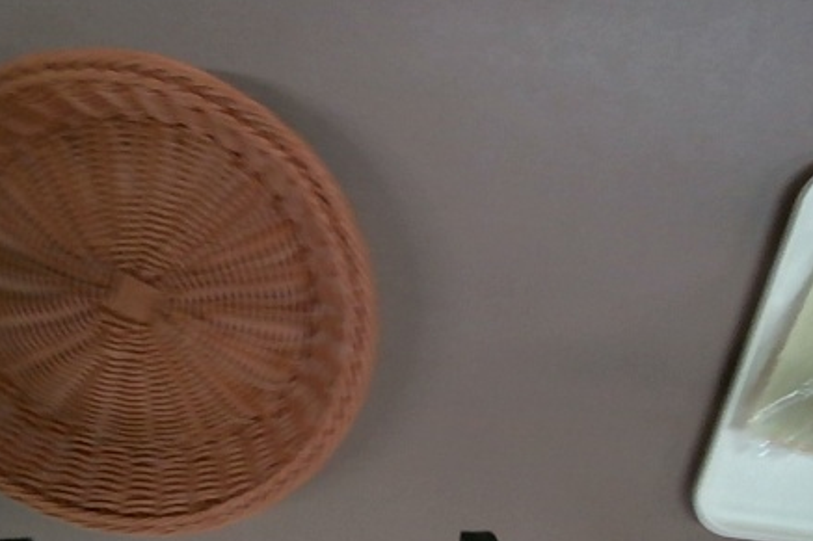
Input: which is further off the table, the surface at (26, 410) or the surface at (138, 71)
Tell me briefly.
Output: It's the surface at (138, 71).
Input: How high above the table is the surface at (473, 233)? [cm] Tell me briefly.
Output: Its height is 0.0 cm.
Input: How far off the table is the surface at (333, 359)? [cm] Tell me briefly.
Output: It's 4.2 cm up.
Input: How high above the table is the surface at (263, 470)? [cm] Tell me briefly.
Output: It's 4.4 cm up.
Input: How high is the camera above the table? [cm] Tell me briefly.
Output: It's 43.7 cm up.
